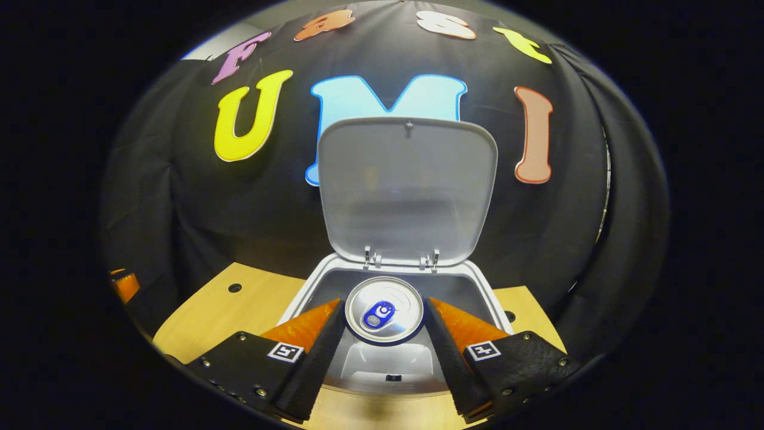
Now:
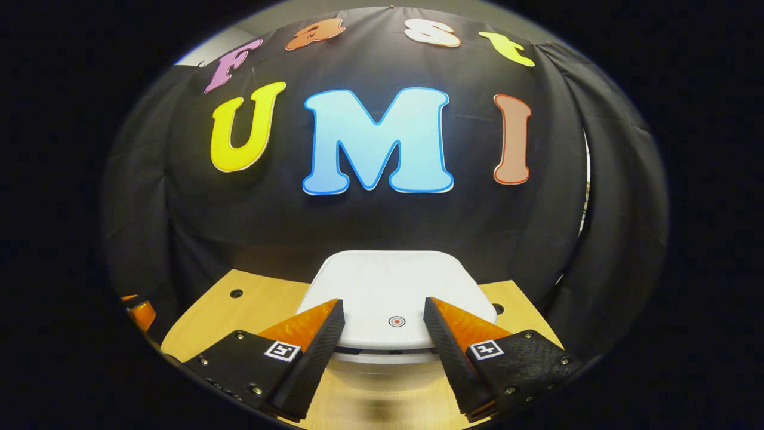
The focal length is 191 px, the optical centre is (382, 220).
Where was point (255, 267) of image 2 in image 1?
[257, 261]
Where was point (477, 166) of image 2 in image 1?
[497, 162]
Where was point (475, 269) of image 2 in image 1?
[490, 273]
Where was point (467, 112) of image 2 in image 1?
[486, 103]
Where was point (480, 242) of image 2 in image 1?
[497, 245]
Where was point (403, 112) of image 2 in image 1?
[417, 99]
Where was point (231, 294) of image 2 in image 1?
[230, 288]
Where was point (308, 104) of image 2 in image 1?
[314, 90]
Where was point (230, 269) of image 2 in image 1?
[231, 262]
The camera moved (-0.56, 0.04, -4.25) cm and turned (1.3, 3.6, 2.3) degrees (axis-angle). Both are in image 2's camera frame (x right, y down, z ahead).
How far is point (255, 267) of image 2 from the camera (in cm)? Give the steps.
Match in image 1: (257, 261)
Lens distortion: too large to triangulate
Depth by eye: about 55.9 cm
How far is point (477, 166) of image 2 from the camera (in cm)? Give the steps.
Match in image 1: (497, 162)
Lens distortion: too large to triangulate
Depth by eye: about 41.7 cm
